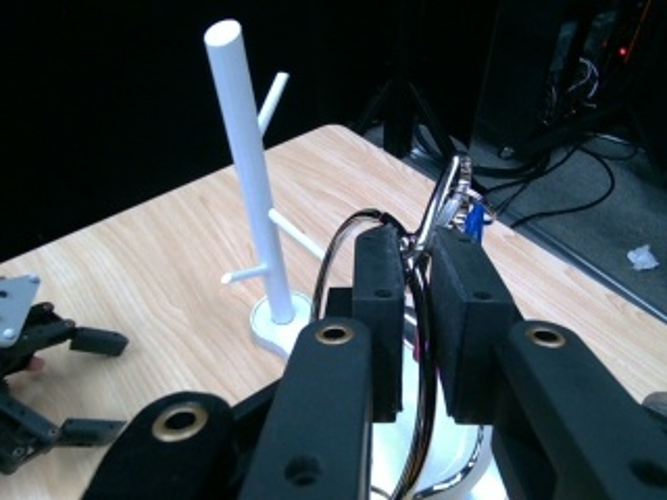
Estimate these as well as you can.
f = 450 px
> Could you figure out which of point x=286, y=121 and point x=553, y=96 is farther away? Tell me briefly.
Of the pair point x=286, y=121 and point x=553, y=96, the one farther out is point x=553, y=96.
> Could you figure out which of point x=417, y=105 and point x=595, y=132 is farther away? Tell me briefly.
Of the pair point x=417, y=105 and point x=595, y=132, the one farther out is point x=595, y=132.
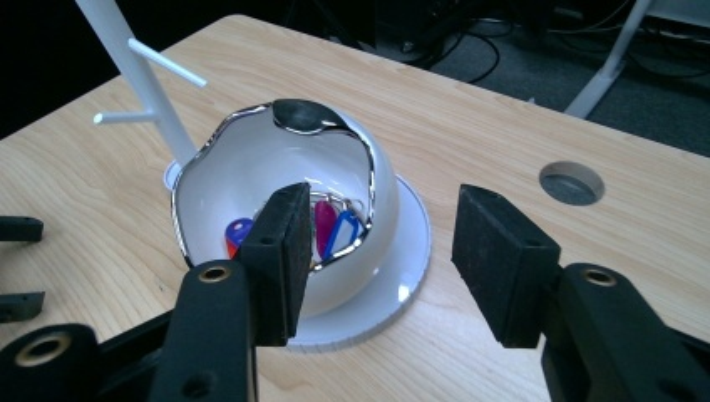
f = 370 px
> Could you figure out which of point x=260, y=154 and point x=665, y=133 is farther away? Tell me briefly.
Of the pair point x=260, y=154 and point x=665, y=133, the one farther out is point x=665, y=133.
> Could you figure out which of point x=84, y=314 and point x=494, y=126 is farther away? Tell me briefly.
Of the pair point x=84, y=314 and point x=494, y=126, the one farther out is point x=494, y=126.
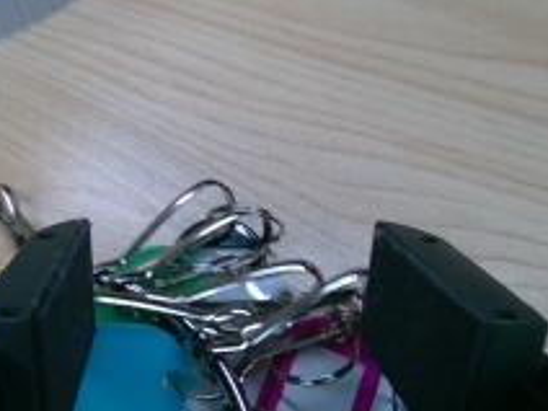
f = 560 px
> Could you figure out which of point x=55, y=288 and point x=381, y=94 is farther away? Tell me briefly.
Of the pair point x=55, y=288 and point x=381, y=94, the one farther out is point x=381, y=94.
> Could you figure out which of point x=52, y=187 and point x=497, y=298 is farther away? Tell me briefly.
Of the pair point x=52, y=187 and point x=497, y=298, the one farther out is point x=52, y=187.
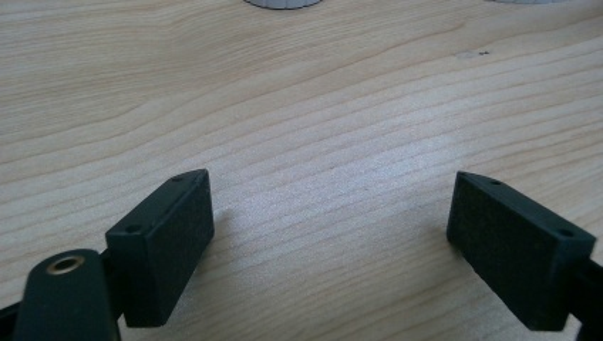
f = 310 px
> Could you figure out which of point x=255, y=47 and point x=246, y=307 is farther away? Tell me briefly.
Of the pair point x=255, y=47 and point x=246, y=307, the one farther out is point x=255, y=47.
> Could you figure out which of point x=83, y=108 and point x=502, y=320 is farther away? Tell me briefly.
Of the pair point x=83, y=108 and point x=502, y=320, the one farther out is point x=83, y=108.
